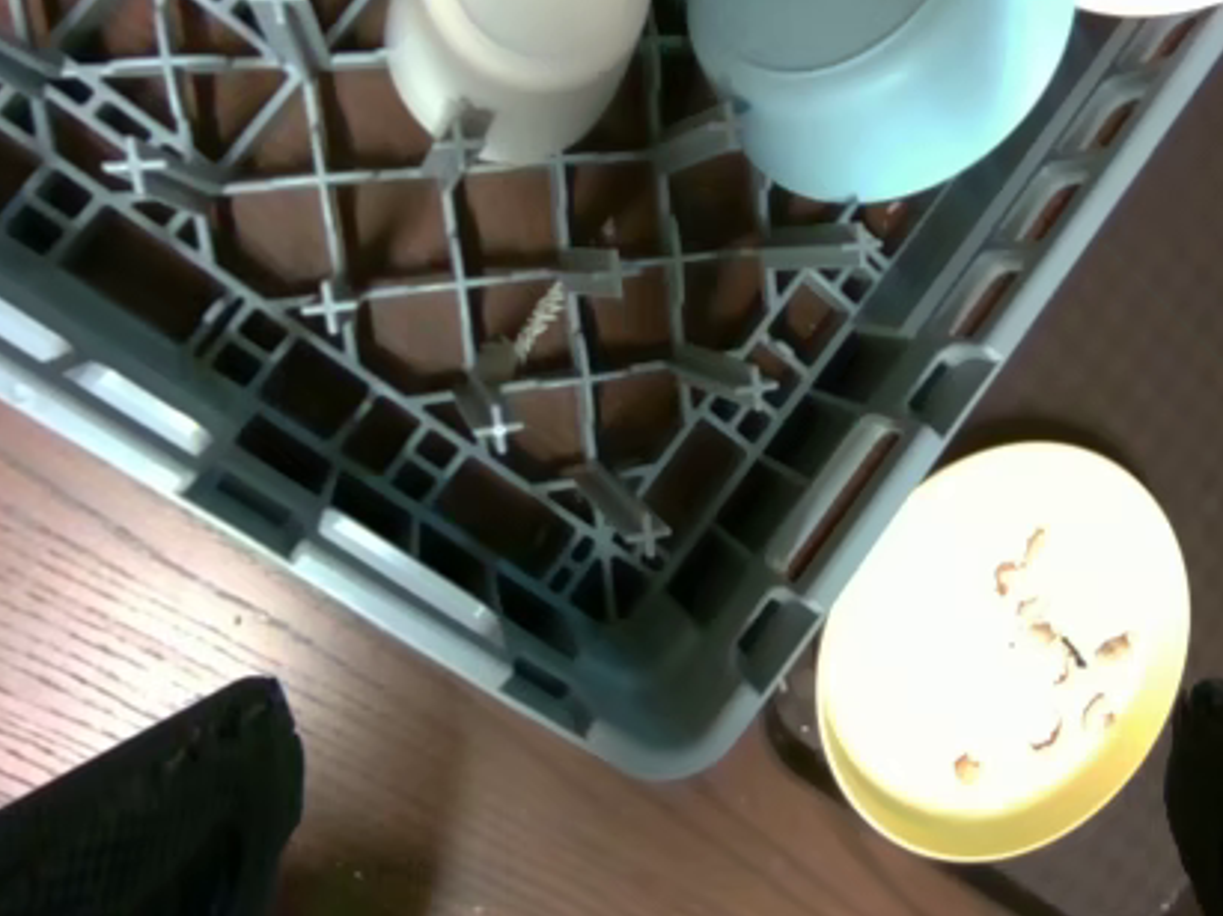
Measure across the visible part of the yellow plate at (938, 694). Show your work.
Actual size ≈ 18.8 cm
Edges: (886, 836), (1127, 474)
Size in pixels = √((1127 - 886)² + (836 - 474)²) = 435 px
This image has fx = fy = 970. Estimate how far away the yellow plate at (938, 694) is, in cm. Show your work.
Distance from the camera = focal length · actual size / size in pixels = 970 · 18.8 / 435 = 41.9 cm
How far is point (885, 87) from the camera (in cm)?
26.2
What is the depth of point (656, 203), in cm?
34.8
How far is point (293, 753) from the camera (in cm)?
9.8
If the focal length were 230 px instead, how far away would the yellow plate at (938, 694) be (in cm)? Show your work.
Distance from the camera = focal length · actual size / size in pixels = 230 · 18.8 / 435 = 9.9 cm
